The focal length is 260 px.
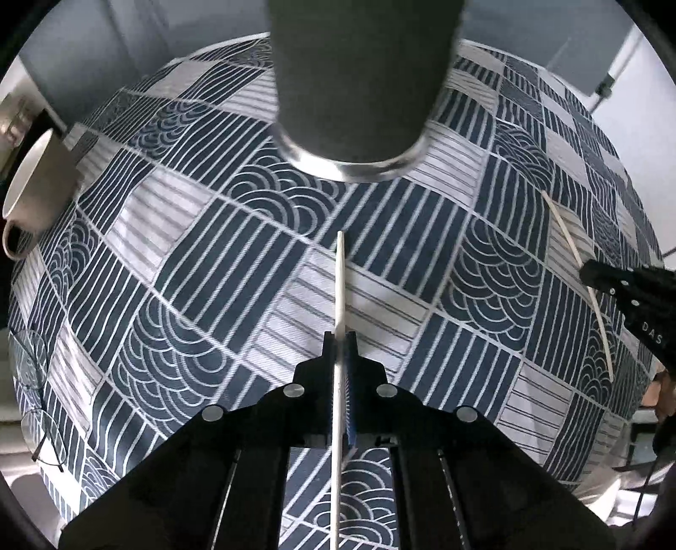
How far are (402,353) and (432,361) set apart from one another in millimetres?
19

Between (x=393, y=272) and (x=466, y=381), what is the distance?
7.7 centimetres

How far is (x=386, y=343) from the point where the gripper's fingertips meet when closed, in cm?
2.6

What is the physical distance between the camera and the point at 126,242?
5.47 inches

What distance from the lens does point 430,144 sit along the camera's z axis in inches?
6.82

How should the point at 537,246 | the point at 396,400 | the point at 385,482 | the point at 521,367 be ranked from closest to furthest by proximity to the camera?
1. the point at 396,400
2. the point at 385,482
3. the point at 521,367
4. the point at 537,246

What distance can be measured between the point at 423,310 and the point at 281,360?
0.081 metres

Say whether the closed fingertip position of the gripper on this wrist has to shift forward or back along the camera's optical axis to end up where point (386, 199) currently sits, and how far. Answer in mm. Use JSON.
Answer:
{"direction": "forward", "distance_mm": 25}

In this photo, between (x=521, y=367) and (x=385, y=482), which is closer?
(x=385, y=482)

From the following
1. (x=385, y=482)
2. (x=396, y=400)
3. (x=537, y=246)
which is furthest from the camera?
(x=537, y=246)

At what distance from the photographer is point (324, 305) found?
0.444 feet

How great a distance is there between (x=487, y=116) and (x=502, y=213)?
0.124m

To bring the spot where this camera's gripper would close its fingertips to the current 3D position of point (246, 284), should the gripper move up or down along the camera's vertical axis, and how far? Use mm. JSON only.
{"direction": "up", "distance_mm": 30}

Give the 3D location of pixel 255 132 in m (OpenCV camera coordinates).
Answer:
(-0.061, -0.108, 0.169)

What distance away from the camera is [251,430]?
0.194 feet

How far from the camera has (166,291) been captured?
0.432 feet

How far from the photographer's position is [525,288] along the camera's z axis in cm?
14.4

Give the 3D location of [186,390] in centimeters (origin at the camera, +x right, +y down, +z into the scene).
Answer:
(-8.3, 6.4, 11.7)

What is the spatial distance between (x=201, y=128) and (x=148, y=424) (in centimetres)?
22.1

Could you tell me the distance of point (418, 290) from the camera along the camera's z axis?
0.459ft

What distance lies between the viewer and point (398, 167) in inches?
6.36

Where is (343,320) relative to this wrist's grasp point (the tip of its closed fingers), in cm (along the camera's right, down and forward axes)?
(0.4, -1.2, 0.2)

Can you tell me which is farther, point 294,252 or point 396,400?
point 294,252

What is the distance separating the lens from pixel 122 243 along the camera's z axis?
0.455 ft

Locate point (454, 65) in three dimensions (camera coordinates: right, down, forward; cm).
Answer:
(14.9, -26.5, 22.3)

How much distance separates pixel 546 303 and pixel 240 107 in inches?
11.31
